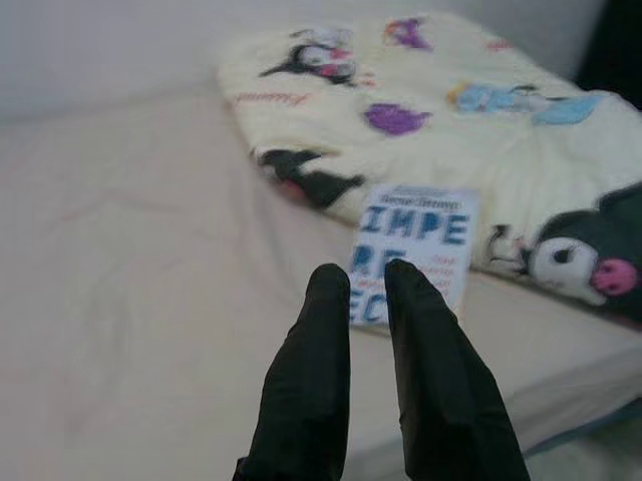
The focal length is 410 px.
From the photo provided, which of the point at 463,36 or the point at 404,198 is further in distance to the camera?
the point at 463,36

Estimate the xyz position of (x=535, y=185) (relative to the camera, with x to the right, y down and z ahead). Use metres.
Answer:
(0.262, -0.068, 0.508)

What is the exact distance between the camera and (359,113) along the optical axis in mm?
721

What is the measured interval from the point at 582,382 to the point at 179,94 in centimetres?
91.5

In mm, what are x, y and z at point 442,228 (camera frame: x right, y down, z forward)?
(145, -14, 505)

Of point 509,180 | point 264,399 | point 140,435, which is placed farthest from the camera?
point 509,180

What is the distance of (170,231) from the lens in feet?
2.040

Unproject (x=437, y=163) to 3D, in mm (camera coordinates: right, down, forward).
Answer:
(154, -104, 558)

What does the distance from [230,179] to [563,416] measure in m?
0.580

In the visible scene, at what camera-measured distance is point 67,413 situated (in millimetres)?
441

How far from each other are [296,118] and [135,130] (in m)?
0.353

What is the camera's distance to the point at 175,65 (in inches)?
36.11

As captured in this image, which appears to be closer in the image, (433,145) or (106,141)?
(433,145)

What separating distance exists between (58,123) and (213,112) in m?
0.337

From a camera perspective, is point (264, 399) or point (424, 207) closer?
point (264, 399)

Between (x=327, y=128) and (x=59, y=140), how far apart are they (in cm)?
56.4

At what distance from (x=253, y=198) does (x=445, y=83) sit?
0.452 m

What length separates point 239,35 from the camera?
3.003ft

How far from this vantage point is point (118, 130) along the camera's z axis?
0.840 m

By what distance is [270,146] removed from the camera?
666 millimetres

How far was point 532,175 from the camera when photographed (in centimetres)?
51.9

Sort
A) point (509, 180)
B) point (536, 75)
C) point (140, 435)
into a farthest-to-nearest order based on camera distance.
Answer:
point (536, 75) → point (509, 180) → point (140, 435)

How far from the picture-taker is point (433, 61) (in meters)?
0.877
